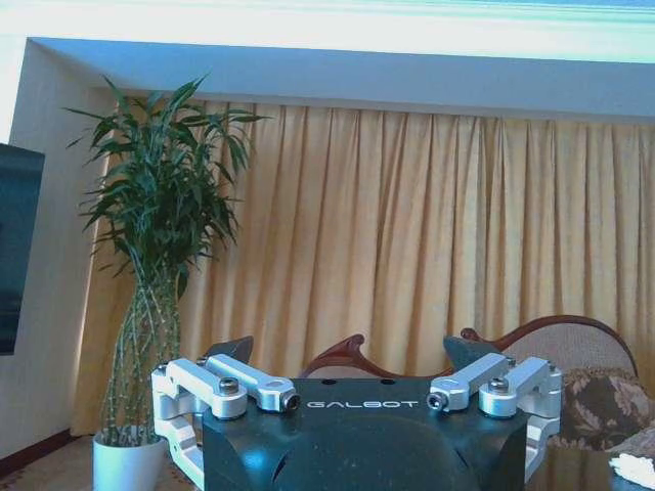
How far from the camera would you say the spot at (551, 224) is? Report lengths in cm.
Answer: ~262.1 centimeters
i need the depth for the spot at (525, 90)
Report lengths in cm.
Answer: ~220.8 centimeters
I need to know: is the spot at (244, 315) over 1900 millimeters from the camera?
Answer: Yep
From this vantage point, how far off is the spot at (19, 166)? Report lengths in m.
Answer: ~1.855 meters
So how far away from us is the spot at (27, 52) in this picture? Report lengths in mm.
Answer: ~2086 millimeters
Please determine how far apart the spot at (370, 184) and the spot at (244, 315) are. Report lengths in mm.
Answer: ~1203 millimeters
